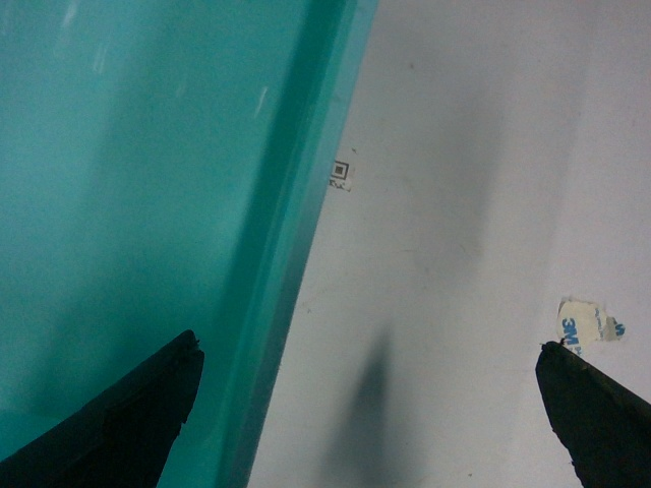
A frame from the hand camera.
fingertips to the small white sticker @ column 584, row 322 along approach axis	3 in
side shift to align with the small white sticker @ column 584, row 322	4 in to the right
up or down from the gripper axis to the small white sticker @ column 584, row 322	down
